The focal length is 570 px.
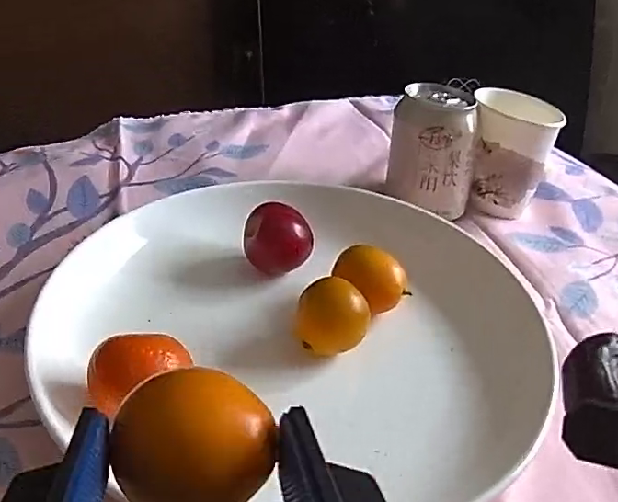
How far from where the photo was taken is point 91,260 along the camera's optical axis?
29.1 cm

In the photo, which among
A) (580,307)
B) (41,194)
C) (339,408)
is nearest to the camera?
(339,408)

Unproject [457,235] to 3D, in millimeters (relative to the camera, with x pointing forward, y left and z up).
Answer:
(338, -91, 10)

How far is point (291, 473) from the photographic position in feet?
0.342

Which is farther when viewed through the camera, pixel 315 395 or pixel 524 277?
pixel 524 277

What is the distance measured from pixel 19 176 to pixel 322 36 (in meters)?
0.773

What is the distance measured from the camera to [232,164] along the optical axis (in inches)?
17.96

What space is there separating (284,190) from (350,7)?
806mm

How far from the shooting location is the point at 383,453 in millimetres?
233

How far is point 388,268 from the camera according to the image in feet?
0.969

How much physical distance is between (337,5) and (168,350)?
0.961 metres

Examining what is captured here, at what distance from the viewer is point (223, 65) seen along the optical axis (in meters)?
1.059

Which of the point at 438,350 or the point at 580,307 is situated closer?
the point at 438,350

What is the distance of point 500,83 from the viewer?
1270 millimetres

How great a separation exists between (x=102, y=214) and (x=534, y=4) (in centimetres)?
124.2

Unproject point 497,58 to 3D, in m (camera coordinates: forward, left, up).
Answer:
(1.238, -0.459, 0.450)

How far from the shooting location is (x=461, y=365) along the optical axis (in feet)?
0.926

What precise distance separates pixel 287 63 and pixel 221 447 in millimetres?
1014

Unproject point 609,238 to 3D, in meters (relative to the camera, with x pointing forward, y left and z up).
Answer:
(0.398, -0.237, 0.013)

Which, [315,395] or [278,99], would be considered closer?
[315,395]

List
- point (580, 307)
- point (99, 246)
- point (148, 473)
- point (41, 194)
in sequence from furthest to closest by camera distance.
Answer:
point (41, 194) > point (580, 307) > point (99, 246) > point (148, 473)

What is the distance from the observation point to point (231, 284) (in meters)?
0.320

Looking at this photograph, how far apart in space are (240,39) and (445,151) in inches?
31.02
